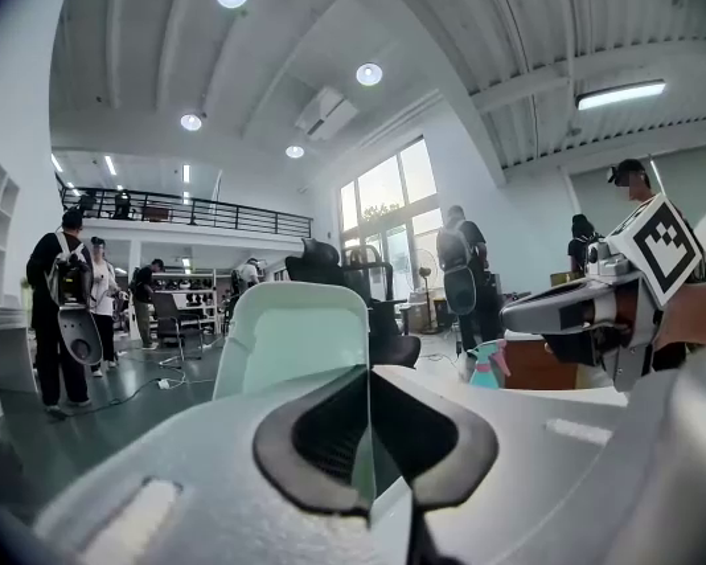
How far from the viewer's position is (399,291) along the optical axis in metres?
4.534

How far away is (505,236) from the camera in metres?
2.745

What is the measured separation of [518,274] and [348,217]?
178.20 inches

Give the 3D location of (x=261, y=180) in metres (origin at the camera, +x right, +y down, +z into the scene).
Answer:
(-2.842, -3.073, 5.396)

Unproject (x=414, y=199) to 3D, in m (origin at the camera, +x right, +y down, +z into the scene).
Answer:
(1.389, -1.891, 4.174)

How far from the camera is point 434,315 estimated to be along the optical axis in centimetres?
347.7

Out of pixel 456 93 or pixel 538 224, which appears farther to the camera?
pixel 538 224

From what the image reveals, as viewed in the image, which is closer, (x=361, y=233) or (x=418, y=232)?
(x=418, y=232)

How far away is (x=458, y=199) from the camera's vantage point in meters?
3.272

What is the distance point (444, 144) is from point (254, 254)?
5.585 m

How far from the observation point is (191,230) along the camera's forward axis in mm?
3918

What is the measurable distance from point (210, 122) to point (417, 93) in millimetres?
5313

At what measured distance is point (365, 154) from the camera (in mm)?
4832

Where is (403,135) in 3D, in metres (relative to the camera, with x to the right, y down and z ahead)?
(1.221, -3.599, 4.082)

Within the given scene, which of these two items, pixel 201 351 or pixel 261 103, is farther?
pixel 261 103

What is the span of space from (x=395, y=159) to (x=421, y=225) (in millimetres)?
1921

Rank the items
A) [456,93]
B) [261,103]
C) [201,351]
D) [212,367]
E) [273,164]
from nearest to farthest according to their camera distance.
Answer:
[456,93] < [212,367] < [201,351] < [261,103] < [273,164]

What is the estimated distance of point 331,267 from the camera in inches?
53.49

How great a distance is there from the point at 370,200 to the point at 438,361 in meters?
4.399

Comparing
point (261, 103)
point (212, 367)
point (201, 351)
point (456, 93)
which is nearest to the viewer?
point (456, 93)

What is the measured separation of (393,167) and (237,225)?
4428 mm

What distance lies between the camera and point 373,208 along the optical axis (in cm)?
502.7

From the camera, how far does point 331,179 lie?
5812 mm
